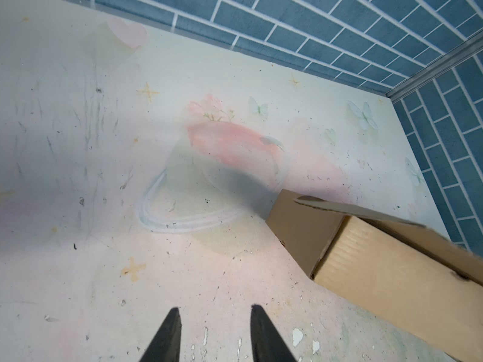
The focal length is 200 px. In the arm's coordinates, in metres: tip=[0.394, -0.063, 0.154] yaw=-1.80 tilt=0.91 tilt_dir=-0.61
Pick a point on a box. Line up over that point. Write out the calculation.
Box: at (398, 264)
Going straight down, the gripper lands at: (154, 295)
Offset right in the image ~ 0.172 m
Offset up in the image ~ 0.024 m
Image right, in the arm's axes = (cos(yaw), sin(yaw)) = (cos(-1.80), sin(-1.80)) = (-0.227, -0.974)
Image up, in the arm's axes = (-sin(yaw), cos(yaw)) = (0.974, -0.227)
Move = offset right * image right + offset up * image up = 0.172 * (-0.227, -0.974) + 0.024 * (0.974, -0.227) = (-0.016, -0.173) m
Goal = tip + move = (0.394, -0.063) + (-0.016, -0.173) = (0.378, -0.236) m
Distance to move = sqrt((-0.016)**2 + (-0.173)**2) = 0.174 m
Lined up to begin with (within 0.02 m)? 0.174 >= 0.02, so no
